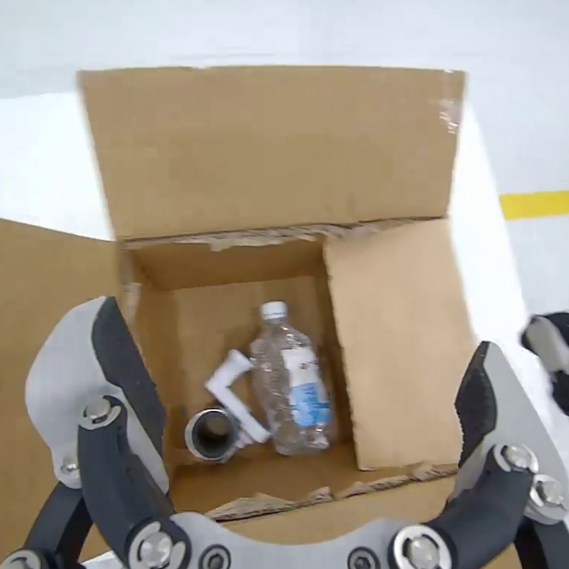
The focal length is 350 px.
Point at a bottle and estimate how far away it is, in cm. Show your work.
Pixel: (287, 378)
Edges: (264, 303), (309, 452)
Apparent span = sqrt((309 - 264)^2 + (452 - 303)^2) = 156 px
Real span ≈ 17.2 cm
Depth = focal length * real span / apparent span = 350 * 17.2 / 156 = 38.6 cm
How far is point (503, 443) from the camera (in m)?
0.081
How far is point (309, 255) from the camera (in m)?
0.381
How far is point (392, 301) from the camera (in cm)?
33.2
